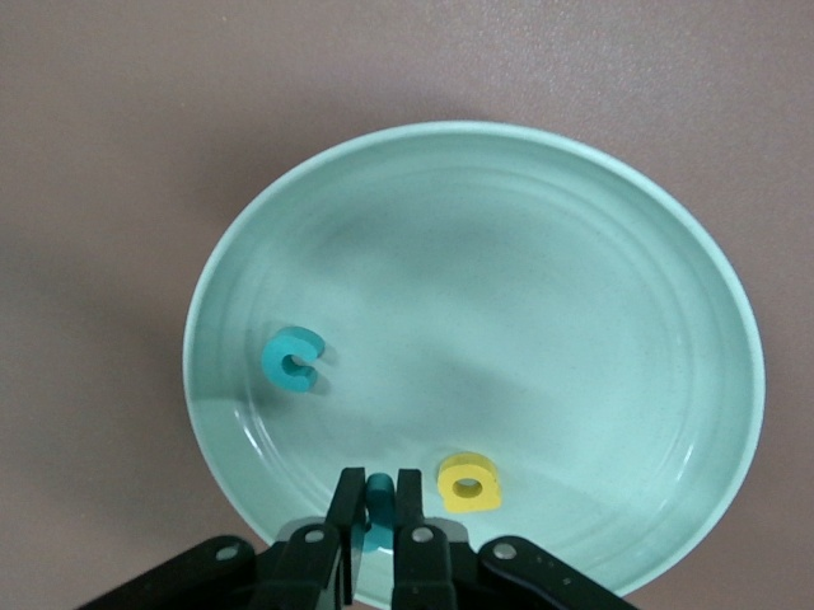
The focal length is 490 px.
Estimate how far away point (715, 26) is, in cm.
14.3
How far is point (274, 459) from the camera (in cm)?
20.7
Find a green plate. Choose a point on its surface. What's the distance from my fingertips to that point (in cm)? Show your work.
Where the fingertips would meet: at (379, 496), depth ~ 16.4 cm
Green plate: at (609, 216), depth ~ 15.8 cm
Ahead = object depth - fingertip depth = 15.8 - 16.4 = -0.6 cm
Right of the fingertips ~ 7.4 cm
Down from the fingertips ~ -9.2 cm
Total distance = sqrt(ahead**2 + right**2 + down**2) = sqrt((-0.6)**2 + 7.4**2 + (-9.2)**2) = 11.8 cm
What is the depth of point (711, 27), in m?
0.143
